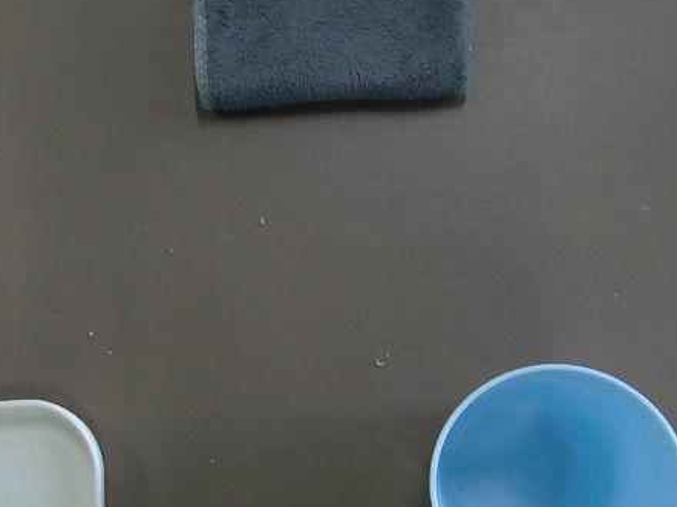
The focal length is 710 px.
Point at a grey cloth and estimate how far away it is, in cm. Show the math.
Position in the image: (279, 39)
Endpoints: (196, 43), (467, 43)
Span in the image = 467 − 196 = 271 px
Physical span ≈ 12.0 cm
Distance from the camera = focal length × physical span ÷ span in the image = 710 × 12.0 ÷ 271 = 31.4 cm
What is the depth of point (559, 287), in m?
0.304
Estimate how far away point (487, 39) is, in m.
0.318
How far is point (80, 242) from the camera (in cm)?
33.9
